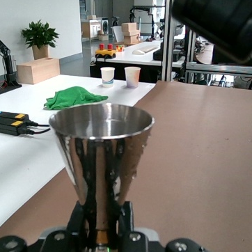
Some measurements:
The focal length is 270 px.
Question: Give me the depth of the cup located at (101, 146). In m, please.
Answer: About 0.106 m.

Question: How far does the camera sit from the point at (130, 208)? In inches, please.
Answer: About 6.0 in.

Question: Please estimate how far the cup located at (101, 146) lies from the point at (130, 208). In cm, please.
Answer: About 6.2 cm.

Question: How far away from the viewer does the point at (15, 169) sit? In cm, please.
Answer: About 61.0 cm.

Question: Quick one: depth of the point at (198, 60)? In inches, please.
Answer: About 74.1 in.

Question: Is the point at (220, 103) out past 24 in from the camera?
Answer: Yes.

